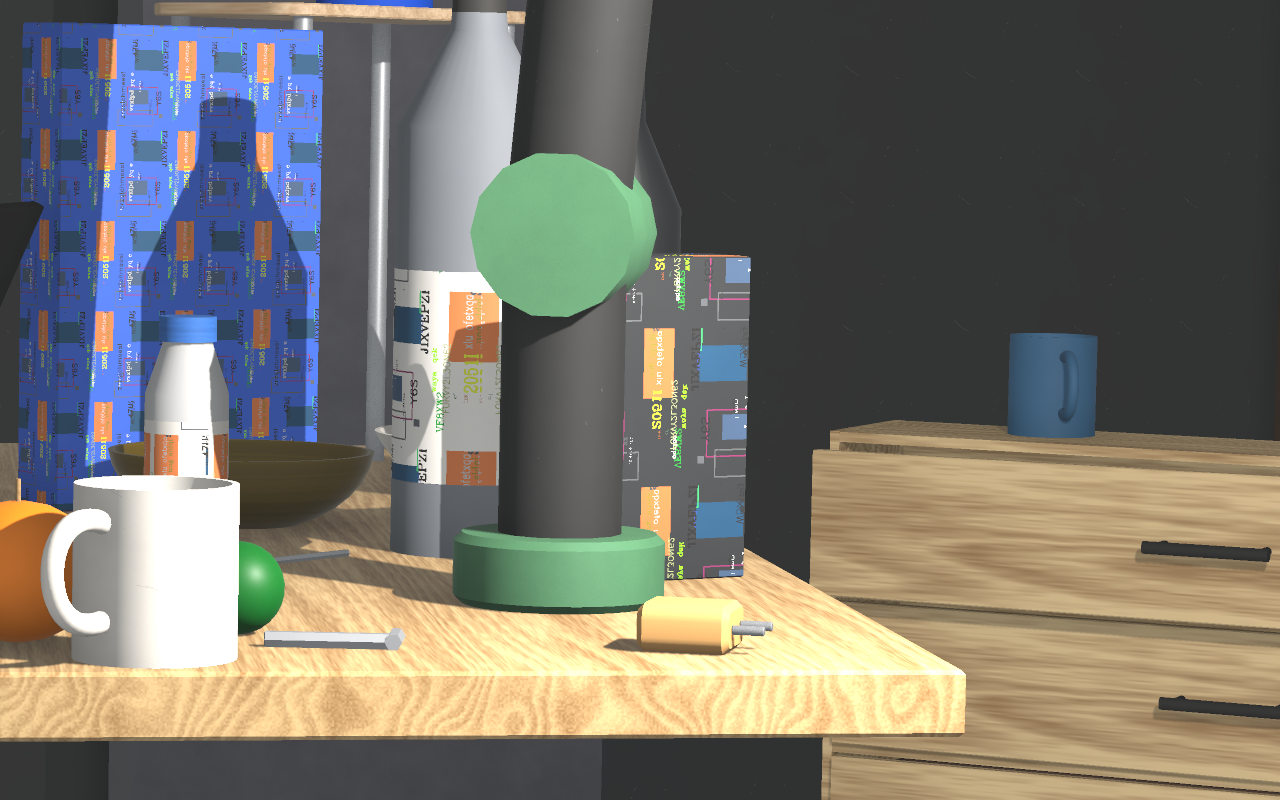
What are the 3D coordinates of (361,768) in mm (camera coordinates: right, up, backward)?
(-327, -433, -4893)

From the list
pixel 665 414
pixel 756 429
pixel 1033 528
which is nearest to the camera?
pixel 665 414

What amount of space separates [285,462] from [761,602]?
0.373 meters

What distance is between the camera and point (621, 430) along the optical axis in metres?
2.055

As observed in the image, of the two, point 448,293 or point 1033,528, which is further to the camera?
point 1033,528

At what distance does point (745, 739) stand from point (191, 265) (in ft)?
11.094

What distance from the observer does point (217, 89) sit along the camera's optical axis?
2500 mm

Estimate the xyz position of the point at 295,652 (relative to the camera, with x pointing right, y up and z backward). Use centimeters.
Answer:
(-15.4, -11.3, -186.0)

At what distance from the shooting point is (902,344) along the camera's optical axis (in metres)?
5.846

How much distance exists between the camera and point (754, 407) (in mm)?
5775

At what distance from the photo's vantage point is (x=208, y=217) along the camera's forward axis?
2.502 meters

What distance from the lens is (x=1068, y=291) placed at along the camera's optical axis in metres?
5.929

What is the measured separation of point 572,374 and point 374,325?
2.710ft

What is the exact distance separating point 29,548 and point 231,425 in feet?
2.223

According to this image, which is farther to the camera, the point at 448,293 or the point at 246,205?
the point at 246,205

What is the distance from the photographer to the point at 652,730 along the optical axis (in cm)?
182.6

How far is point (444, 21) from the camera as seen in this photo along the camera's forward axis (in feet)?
8.887
